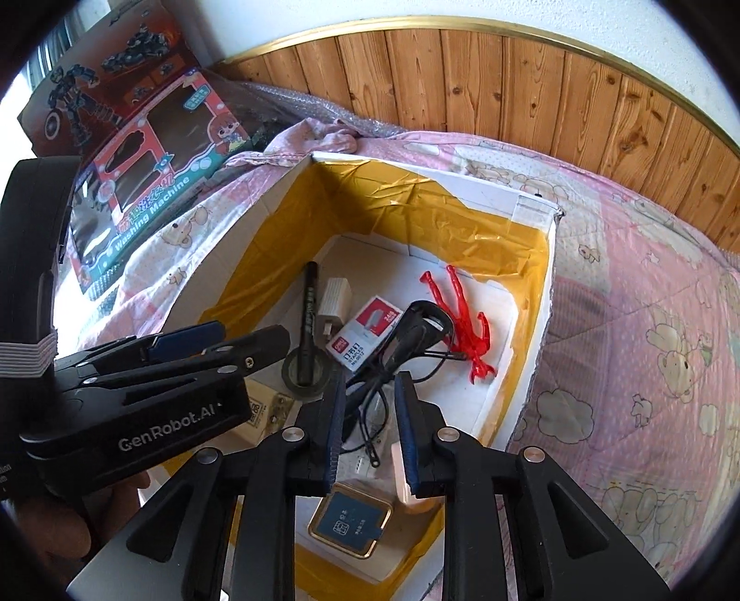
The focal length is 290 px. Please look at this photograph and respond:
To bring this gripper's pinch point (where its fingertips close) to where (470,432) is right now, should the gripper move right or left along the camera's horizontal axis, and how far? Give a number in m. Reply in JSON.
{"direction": "right", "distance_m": 0.085}

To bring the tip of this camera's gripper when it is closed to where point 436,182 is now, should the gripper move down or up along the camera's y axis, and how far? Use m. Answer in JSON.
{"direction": "up", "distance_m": 0.134}

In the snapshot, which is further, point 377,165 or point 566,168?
point 566,168

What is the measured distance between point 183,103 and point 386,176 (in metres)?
0.540

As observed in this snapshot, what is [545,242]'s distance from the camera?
18.2 cm

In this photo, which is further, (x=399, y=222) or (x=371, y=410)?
(x=399, y=222)

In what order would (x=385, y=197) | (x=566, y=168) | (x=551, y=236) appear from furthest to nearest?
1. (x=566, y=168)
2. (x=385, y=197)
3. (x=551, y=236)

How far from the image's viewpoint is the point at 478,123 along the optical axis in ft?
1.229

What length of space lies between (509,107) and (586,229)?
0.221 m

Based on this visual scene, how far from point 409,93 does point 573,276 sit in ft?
1.270

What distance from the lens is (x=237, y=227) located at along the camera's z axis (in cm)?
20.9

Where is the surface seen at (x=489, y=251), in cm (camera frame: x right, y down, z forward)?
(11.0, -5.0, 23.6)

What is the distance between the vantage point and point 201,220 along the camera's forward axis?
40.2cm

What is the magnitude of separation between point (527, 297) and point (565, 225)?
18.2cm

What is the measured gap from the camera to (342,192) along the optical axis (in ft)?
0.876

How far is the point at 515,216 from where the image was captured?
0.188 metres

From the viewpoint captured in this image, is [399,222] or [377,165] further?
[399,222]

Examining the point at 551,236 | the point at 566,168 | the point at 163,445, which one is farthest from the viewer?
the point at 566,168

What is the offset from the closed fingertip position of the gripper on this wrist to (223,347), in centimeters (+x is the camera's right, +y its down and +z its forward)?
(-6.5, -1.8, -1.5)

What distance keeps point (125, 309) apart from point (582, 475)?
0.597 m

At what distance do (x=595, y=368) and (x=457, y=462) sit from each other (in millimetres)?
245

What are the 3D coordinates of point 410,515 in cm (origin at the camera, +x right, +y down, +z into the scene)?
(3.6, 16.8, 18.3)

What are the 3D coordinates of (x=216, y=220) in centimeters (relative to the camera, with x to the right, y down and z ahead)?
(-25.0, -14.3, 41.1)

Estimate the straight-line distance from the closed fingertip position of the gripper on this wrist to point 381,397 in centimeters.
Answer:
11.5

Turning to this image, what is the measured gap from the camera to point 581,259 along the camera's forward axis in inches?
10.55

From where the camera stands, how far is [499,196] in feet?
0.604

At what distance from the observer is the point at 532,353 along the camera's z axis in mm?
123
